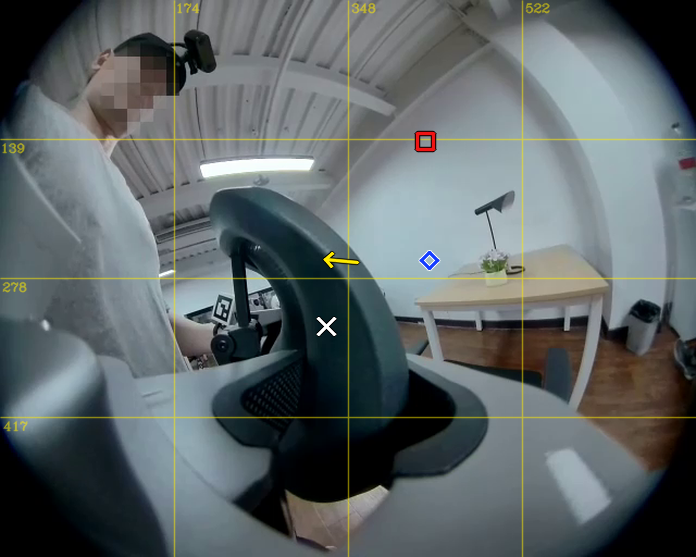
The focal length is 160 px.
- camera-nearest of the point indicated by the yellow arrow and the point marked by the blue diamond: the point indicated by the yellow arrow
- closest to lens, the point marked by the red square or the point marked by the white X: the point marked by the white X
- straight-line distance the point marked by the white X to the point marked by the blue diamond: 2.06 metres
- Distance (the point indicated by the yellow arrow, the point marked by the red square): 2.14 metres
